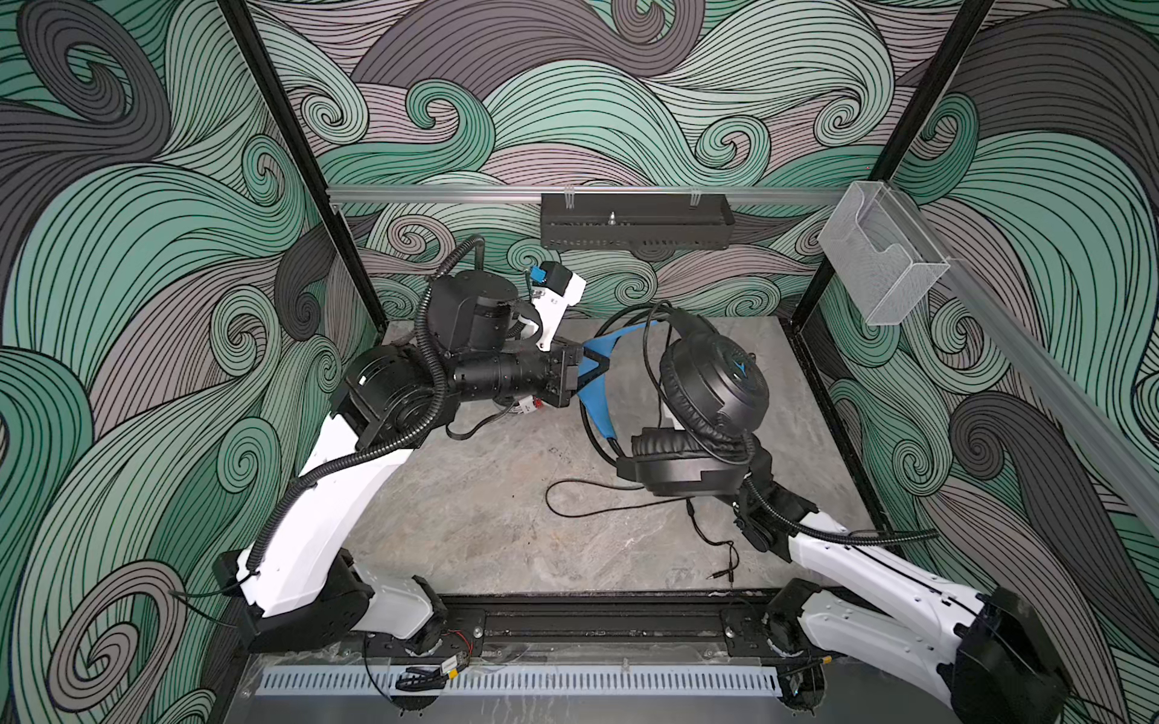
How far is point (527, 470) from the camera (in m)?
0.961
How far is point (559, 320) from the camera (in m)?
0.461
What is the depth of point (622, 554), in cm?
83.9
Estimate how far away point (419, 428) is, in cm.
34.1
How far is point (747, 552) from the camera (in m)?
0.841
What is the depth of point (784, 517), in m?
0.561
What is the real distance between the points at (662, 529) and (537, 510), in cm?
25.3
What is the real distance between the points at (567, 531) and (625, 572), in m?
0.132
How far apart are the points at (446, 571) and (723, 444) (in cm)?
66.5
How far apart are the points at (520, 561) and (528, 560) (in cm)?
1.6
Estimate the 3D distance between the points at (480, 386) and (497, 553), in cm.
54.9
